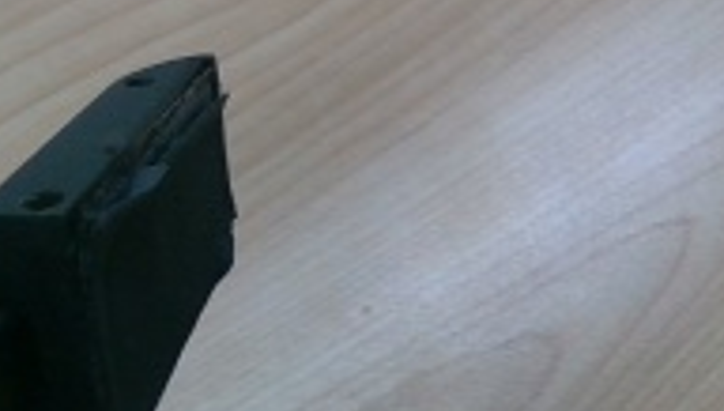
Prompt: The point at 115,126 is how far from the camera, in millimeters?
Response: The estimated depth of the point at 115,126 from the camera is 89 mm.

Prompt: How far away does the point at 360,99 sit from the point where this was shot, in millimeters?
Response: The point at 360,99 has a depth from the camera of 189 mm.

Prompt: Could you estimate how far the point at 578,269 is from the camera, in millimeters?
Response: Looking through the camera, the point at 578,269 is about 165 mm away.

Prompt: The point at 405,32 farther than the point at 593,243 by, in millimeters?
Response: Subtracting the depth of the point at 593,243 from that of the point at 405,32 gives 30 mm.

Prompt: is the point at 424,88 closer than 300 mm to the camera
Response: Yes.

